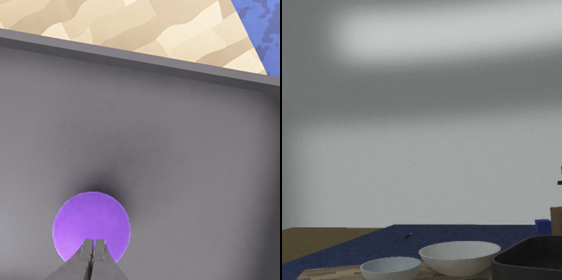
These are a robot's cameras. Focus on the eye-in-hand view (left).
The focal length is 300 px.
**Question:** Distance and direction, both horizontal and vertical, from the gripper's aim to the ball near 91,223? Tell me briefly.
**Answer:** Jog 0.4 cm left and 0.9 cm up.

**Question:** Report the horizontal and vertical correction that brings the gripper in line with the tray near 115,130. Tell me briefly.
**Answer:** 1.2 cm right and 6.8 cm up.

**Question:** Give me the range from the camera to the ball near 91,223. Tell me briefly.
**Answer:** It's about 19.6 cm away.

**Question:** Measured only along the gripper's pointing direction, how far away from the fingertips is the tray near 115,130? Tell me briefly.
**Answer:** The tray near 115,130 is 7.8 cm ahead.

